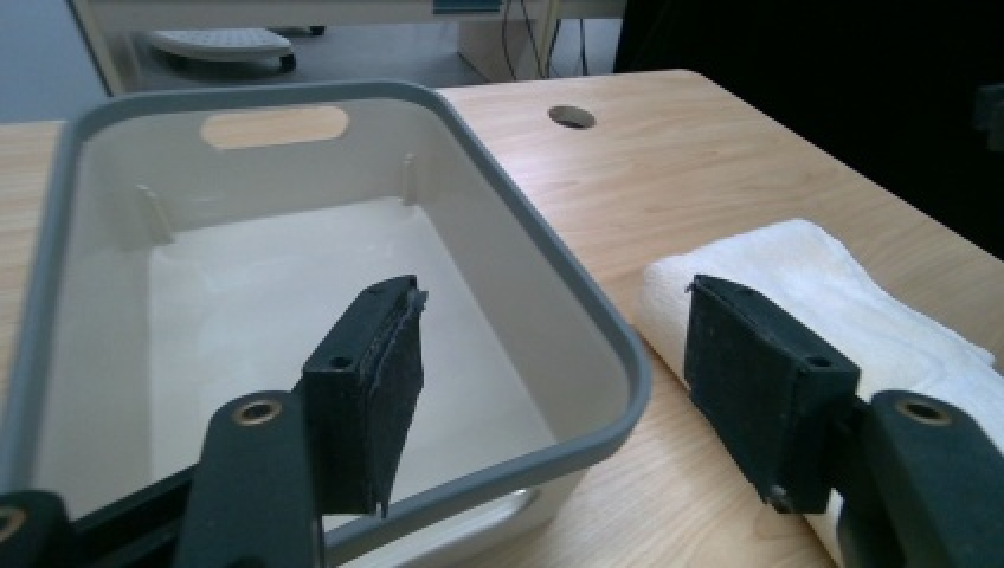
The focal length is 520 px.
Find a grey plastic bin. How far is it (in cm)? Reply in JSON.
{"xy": [214, 247], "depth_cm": 31.7}
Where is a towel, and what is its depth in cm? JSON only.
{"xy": [784, 259], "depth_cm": 32.0}
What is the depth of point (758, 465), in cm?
7.8
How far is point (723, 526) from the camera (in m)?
0.240
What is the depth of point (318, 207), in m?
0.354
